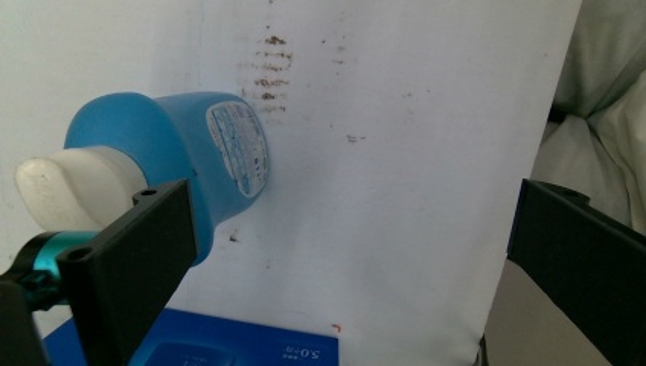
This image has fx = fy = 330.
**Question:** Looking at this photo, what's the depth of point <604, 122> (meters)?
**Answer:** 0.388 metres

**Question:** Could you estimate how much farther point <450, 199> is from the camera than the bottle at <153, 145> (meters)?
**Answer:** 0.171 metres

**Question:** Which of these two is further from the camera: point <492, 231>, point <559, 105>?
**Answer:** point <559, 105>

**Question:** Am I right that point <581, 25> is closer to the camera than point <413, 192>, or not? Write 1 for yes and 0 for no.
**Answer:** 0

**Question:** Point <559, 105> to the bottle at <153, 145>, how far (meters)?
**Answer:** 0.516 metres

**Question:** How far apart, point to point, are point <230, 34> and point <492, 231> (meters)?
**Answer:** 0.288 metres

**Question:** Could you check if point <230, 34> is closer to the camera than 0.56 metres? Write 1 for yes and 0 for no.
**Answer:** 1

